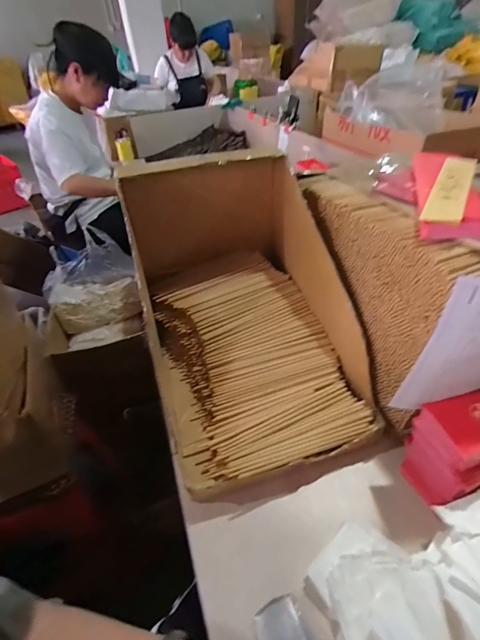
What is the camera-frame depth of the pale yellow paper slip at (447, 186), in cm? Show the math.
Edge pixels: (457, 157), (439, 222)
Physical size across the view ~ 10.5 cm
Apparent size = sqrt((457 - 439)**2 + (222 - 157)**2) = 67 px
Focal length ~ 360 px
Distance = focal length * physical size / apparent size = 360 * 10.5 / 67 = 56.4 cm
